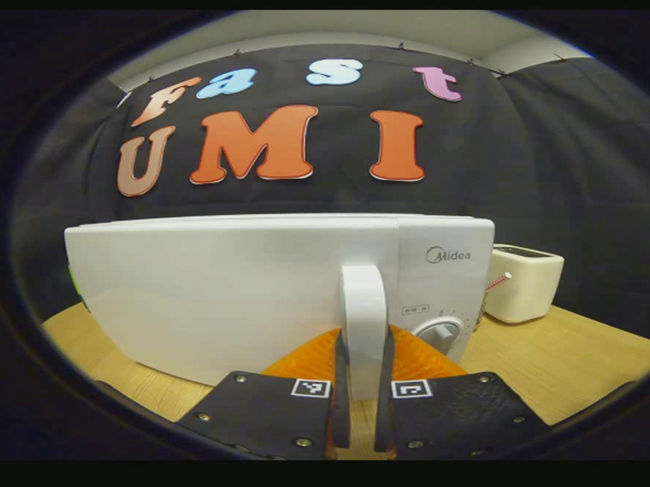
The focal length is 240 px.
* **depth to the microwave oven seen at (232, 294) (millimetres):** 145
* **pixel (537, 138) depth estimate (millimetres):** 422
* **3D dist pixel (434, 151) to the microwave oven seen at (232, 294) (millimetres):** 588
* **depth to pixel (380, 252) (millimetres):** 135
* **pixel (228, 262) vs pixel (430, 369) closest:** pixel (430, 369)
